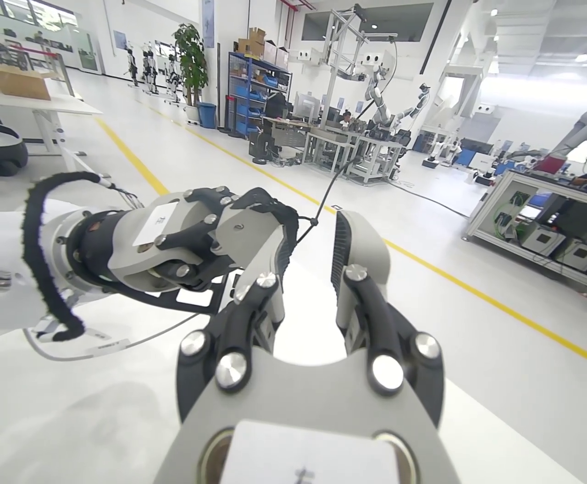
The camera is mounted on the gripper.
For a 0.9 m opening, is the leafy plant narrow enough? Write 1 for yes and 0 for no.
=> 1
